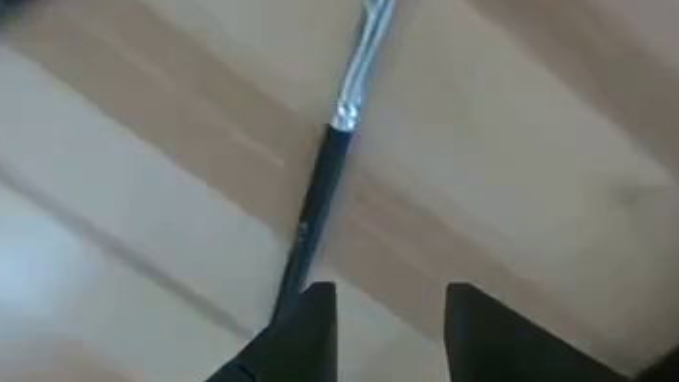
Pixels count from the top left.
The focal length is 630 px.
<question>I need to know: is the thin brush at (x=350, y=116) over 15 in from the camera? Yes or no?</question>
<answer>no</answer>
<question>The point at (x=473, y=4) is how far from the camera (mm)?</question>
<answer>169 mm</answer>
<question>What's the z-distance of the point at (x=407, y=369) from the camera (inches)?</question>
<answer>9.0 in</answer>
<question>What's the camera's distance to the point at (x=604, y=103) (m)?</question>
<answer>0.178 m</answer>
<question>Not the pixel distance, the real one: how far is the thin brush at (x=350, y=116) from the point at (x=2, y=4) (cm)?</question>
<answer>10.3 cm</answer>
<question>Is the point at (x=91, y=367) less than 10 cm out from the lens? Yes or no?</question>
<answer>no</answer>
